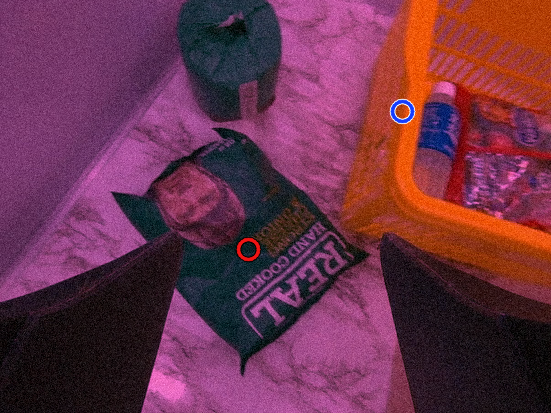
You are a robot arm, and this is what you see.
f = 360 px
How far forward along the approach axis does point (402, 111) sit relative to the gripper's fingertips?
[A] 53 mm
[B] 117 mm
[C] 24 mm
[B]
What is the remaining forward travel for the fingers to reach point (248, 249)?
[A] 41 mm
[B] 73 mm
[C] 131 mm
[C]
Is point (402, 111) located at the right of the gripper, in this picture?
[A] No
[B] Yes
[B]
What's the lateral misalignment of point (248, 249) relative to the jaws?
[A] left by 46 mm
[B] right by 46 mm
[A]
